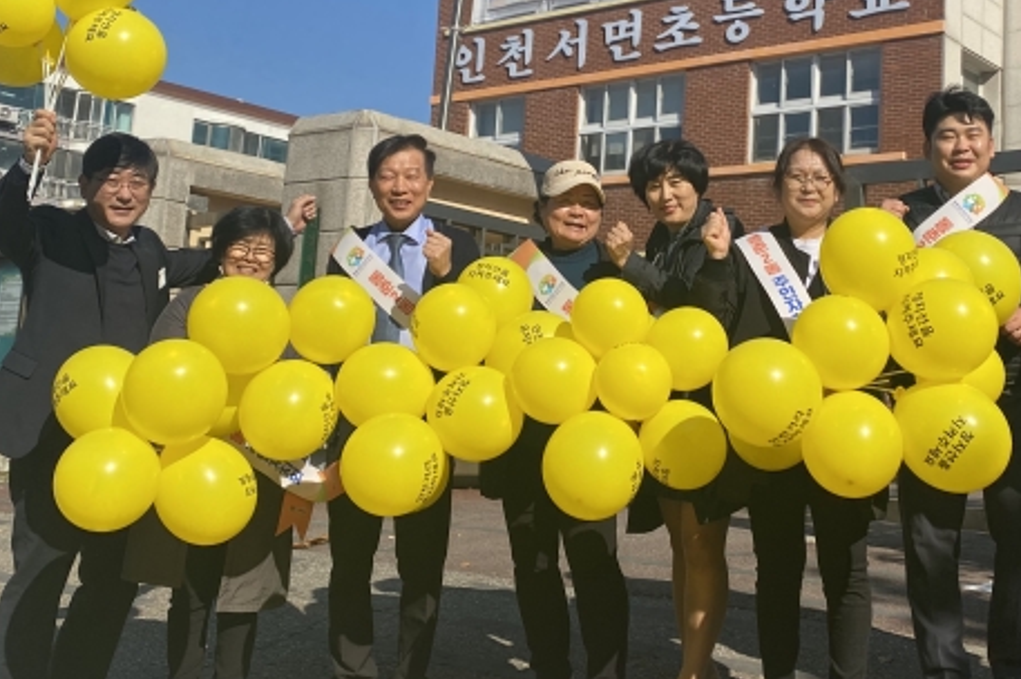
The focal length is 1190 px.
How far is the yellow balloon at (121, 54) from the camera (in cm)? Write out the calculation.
Edges: (63, 53), (167, 53)
Physical size ≈ 30.0 cm
Size in the image = 167 − 63 = 104 px
Distance from the camera = focal length × physical size ÷ size in the image = 1190 × 30.0 ÷ 104 = 343.3 cm
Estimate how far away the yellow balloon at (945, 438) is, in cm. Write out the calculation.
Edges: (902, 438), (1011, 438)
Physical size ≈ 25.9 cm
Size in the image = 1011 − 902 = 109 px
Distance from the camera = focal length × physical size ÷ size in the image = 1190 × 25.9 ÷ 109 = 282.8 cm
